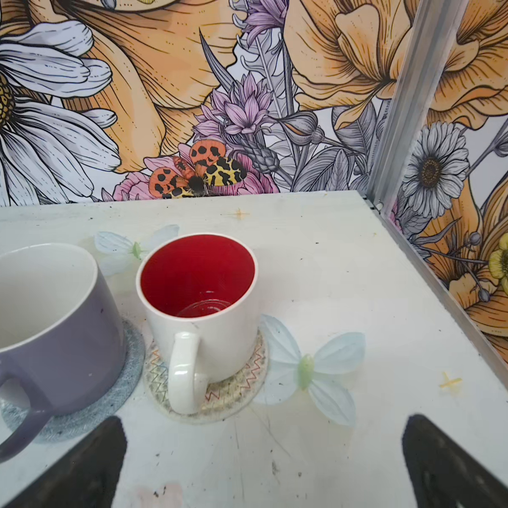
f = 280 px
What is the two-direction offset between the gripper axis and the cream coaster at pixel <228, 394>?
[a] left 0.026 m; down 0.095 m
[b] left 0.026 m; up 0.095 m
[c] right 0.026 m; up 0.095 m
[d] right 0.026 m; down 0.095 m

a

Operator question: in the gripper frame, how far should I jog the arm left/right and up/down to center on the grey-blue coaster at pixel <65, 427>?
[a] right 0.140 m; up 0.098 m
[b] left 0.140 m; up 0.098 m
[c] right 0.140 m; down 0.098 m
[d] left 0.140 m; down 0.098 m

d

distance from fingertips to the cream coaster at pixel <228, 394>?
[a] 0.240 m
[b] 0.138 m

b

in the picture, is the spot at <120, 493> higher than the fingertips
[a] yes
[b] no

b

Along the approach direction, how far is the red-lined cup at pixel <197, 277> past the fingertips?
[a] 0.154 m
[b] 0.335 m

a

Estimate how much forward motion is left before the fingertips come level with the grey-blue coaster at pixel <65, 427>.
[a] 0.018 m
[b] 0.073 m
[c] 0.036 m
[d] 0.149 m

b

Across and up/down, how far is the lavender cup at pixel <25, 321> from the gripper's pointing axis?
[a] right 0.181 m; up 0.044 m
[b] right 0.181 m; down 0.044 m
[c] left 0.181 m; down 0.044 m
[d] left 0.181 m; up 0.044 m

c

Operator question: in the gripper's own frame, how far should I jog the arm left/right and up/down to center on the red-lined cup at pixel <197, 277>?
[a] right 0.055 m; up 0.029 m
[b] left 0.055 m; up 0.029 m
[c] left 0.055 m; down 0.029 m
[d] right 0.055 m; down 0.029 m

c

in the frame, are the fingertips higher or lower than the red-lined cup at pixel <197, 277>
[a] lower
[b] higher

a

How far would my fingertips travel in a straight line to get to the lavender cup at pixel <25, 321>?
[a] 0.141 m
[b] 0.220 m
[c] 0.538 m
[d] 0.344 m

b

